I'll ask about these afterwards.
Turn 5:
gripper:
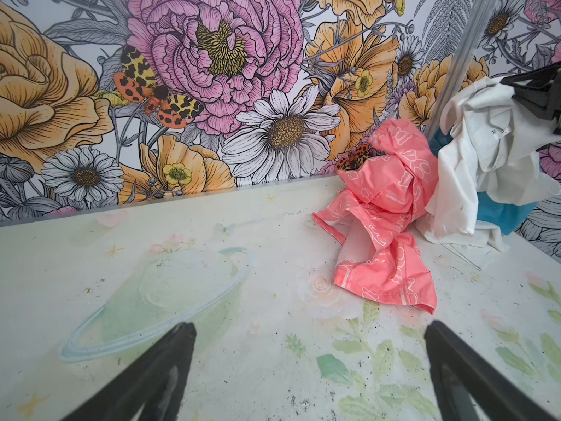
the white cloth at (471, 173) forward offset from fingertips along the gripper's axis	12.7 inches
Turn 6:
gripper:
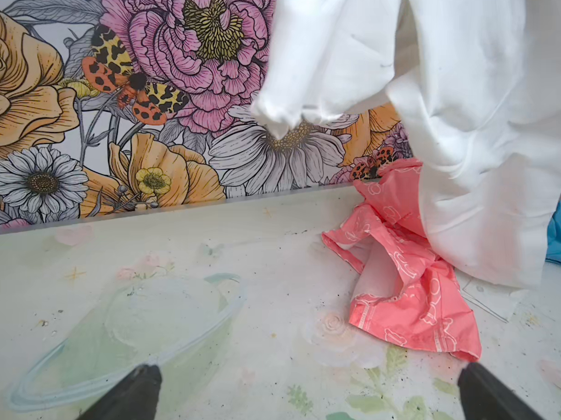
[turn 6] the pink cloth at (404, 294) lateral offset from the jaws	right: 5.5 inches
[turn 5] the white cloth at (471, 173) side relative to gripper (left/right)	right
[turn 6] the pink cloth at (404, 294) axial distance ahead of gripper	11.2 inches
